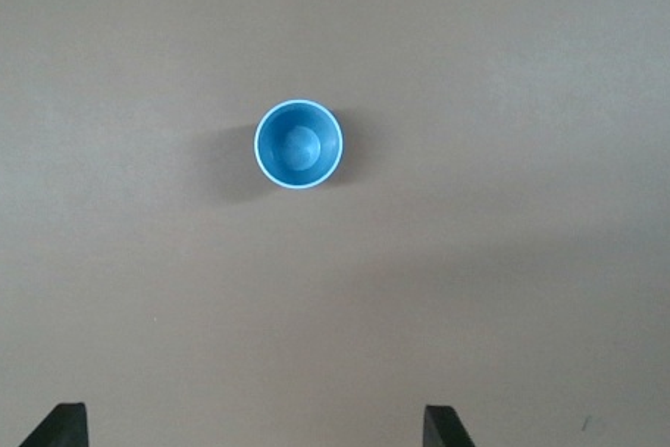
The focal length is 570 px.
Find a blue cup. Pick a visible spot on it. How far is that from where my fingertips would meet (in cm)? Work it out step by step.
Where the fingertips would meet: pixel (255, 439), depth ≈ 16.4 cm
Blue cup: pixel (297, 140), depth ≈ 59.3 cm
Ahead = object depth − fingertip depth = 59.3 − 16.4 = 42.9 cm
Right of the fingertips ≈ 1.7 cm
Down from the fingertips ≈ -14.9 cm
Straight-line distance = √(ahead² + right² + down²) = √(42.9² + 1.7² + (-14.9)²) = 45.4 cm
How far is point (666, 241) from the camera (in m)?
0.622
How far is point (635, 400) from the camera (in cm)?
63.8
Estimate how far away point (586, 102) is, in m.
0.608
